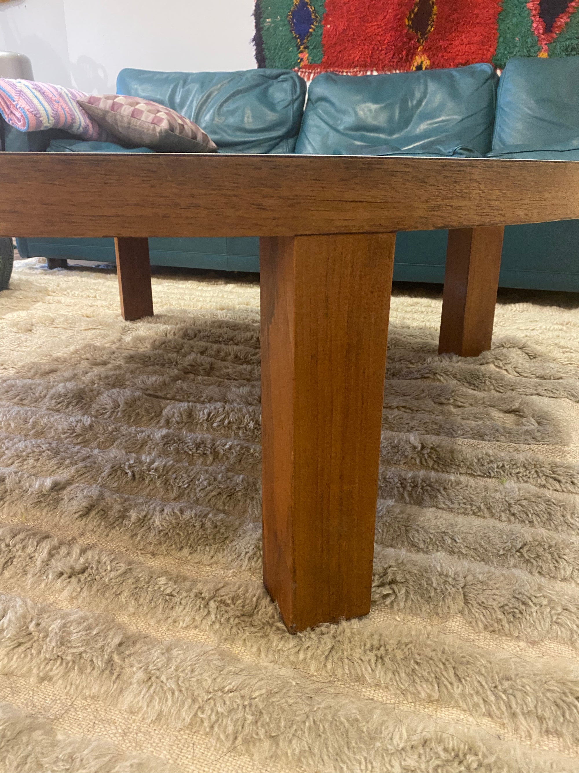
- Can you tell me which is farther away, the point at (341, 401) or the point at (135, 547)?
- The point at (135, 547)
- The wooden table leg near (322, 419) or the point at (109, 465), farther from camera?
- The point at (109, 465)
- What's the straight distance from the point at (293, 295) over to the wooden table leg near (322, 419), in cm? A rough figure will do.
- 11 centimeters
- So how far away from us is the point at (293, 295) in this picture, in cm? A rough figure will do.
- 55 centimeters
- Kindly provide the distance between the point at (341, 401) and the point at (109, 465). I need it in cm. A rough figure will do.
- 34 centimeters
